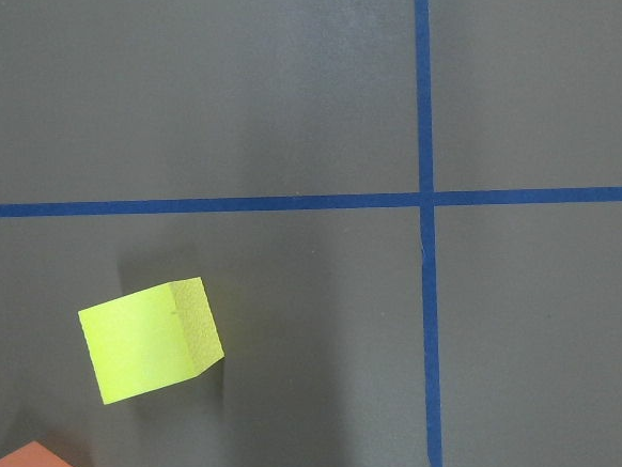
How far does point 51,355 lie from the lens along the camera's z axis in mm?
375

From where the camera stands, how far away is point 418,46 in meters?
0.35

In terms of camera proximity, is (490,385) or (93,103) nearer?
(490,385)

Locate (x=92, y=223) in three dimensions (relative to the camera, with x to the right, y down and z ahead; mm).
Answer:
(-164, -7, 373)

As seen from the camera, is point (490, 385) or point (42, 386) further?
point (42, 386)

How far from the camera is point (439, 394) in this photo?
34.5 cm

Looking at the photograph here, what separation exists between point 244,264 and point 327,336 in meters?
0.08

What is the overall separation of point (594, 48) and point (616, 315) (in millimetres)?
186

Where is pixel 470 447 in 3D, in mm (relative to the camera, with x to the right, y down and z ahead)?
(111, 149, 343)

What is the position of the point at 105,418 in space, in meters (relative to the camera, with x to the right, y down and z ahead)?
(-0.152, 0.137, 0.371)

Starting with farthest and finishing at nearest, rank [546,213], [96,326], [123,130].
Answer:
[123,130] → [546,213] → [96,326]

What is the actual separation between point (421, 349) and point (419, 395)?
0.03 meters

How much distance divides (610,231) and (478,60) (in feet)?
0.49

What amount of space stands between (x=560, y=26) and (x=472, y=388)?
0.856ft

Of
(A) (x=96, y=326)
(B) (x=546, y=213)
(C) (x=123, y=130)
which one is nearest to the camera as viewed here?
(A) (x=96, y=326)

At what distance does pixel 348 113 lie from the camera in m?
0.35

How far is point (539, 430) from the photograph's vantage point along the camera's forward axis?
0.34 metres

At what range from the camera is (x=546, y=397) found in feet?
1.11

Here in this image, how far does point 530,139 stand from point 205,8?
0.26 meters

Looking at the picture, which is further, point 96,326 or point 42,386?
point 42,386

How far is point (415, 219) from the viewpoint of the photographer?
1.143 ft

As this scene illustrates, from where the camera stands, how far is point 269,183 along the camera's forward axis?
0.36 m

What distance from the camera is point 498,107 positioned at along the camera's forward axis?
0.34m
